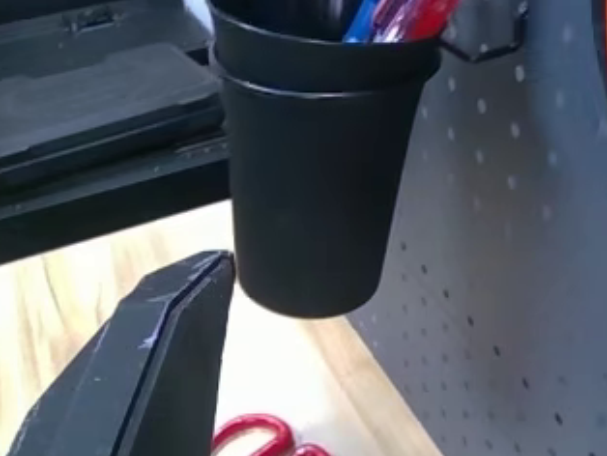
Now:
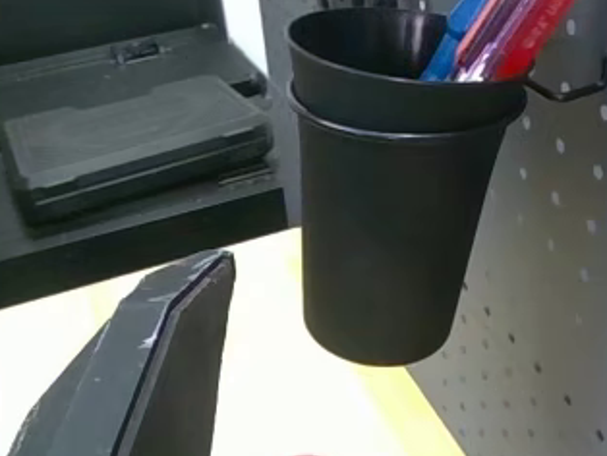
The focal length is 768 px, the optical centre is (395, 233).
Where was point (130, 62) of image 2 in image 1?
[84, 31]
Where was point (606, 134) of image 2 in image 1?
[521, 93]
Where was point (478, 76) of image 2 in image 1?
[392, 37]
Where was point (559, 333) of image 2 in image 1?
[487, 286]
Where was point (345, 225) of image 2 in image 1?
[268, 183]
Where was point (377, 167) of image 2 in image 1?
[295, 126]
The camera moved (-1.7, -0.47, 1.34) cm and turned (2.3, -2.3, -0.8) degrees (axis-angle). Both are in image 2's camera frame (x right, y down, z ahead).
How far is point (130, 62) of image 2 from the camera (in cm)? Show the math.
Match in image 1: (84, 31)
Lens distortion: small
Corrected for the turn = (84, 31) rotated by (-2.3, 2.3, 0.8) degrees = (125, 62)
Parallax in x = 125 - 130 = -5 px, too small to triangulate
Depth by eye ≈ 138.3 cm
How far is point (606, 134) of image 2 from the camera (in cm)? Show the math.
Match in image 1: (521, 93)
Lens distortion: small
Corrected for the turn = (521, 93) rotated by (-2.3, 2.3, 0.8) degrees = (554, 126)
Parallax in x = 554 - 606 = -52 px
Pixels from centre = 554 - 395 = 159 px
Depth = (focal length * move right - pixels from centre * move ahead) / parallax = (768 * (-1.7) - 159 * 1.34) / (-52) = (-1305.6 - 213.06) / (-52) = -1518.66 / (-52) = 29.2 cm
